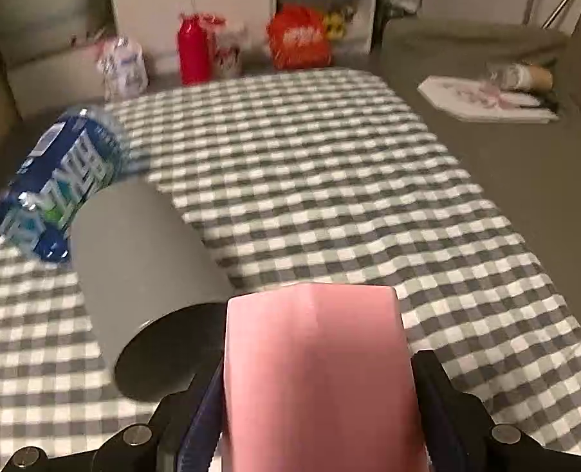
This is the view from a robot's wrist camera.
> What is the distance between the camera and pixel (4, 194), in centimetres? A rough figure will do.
20 cm
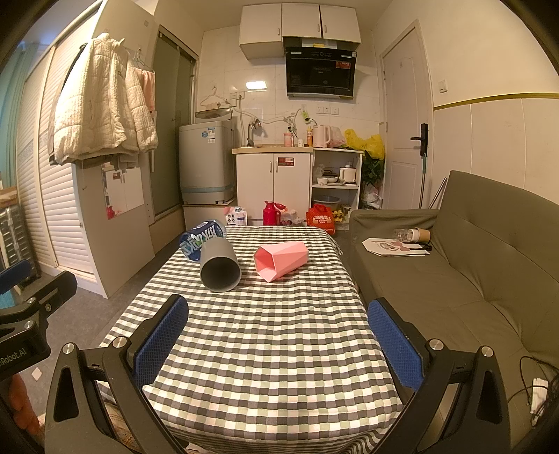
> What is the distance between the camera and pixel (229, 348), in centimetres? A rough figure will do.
24 cm
